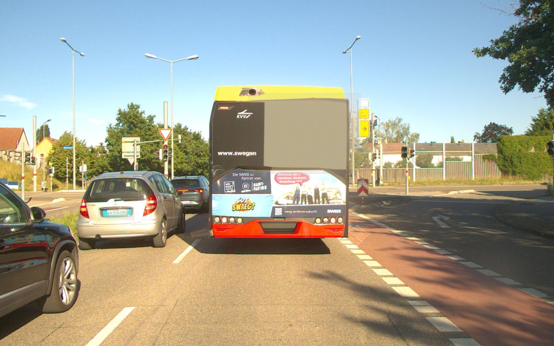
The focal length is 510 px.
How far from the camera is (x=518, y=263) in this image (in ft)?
29.5

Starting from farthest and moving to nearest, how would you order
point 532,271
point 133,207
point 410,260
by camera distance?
point 133,207 → point 410,260 → point 532,271

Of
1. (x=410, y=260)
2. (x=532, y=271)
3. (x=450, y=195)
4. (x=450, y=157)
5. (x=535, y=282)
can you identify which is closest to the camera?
(x=535, y=282)

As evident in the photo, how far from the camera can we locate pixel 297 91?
9.10 meters

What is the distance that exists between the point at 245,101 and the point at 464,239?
6527mm

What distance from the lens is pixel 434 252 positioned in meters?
10.1

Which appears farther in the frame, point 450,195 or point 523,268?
point 450,195

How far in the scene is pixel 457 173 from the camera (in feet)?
215

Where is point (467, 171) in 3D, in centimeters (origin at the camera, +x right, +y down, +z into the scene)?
(2473, -23, 6568)

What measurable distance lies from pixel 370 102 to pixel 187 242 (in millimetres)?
21056

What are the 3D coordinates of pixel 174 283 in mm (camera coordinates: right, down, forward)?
(-1443, 1484, 7179)

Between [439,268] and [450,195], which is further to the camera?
[450,195]

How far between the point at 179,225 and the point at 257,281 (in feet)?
14.7

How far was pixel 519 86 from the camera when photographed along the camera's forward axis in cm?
1492

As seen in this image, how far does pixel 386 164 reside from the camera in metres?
65.7

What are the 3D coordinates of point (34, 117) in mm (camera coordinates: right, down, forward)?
(-20945, -4584, 44167)

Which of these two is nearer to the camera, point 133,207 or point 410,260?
point 410,260

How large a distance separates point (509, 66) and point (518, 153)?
183 feet

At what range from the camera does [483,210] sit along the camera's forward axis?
825 inches

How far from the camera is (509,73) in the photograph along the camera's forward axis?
1461cm

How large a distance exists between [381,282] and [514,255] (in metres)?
4.00

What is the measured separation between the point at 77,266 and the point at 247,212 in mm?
3511

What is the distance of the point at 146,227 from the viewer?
10341 mm
